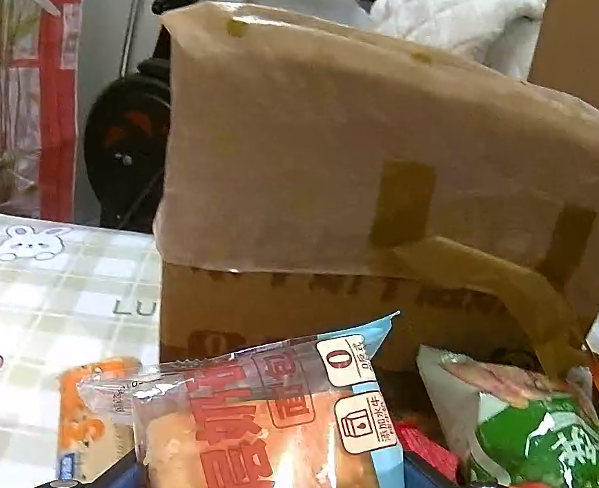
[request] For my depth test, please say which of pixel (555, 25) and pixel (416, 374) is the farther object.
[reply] Pixel (555, 25) is the more distant one.
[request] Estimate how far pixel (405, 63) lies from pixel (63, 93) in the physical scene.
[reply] My estimate is 99.6 centimeters.
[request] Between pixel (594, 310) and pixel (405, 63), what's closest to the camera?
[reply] Pixel (405, 63), it seems.
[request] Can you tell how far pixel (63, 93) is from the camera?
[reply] That's 102.1 centimeters.
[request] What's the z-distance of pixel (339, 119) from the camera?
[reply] 25.0 centimeters from the camera.
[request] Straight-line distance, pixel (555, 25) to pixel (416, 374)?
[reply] I get 55.0 centimeters.
